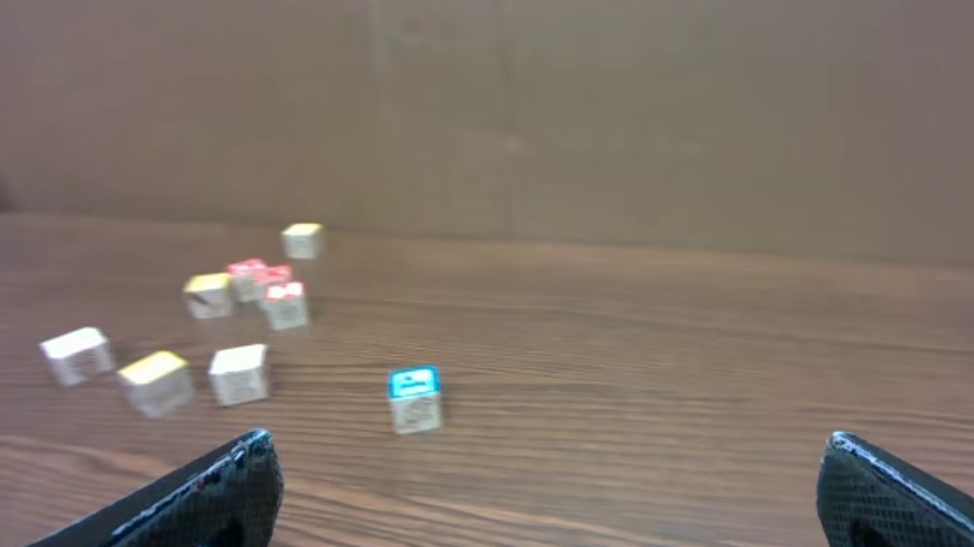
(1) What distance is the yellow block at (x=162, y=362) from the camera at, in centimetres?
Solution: about 39.6 cm
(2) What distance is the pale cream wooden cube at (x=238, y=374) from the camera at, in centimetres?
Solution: about 38.8 cm
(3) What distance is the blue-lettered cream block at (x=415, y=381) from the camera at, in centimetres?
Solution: about 37.1 cm
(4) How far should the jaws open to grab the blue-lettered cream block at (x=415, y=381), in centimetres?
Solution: about 3.0 cm
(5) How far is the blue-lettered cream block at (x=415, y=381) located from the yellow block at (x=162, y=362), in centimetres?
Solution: about 19.0 cm
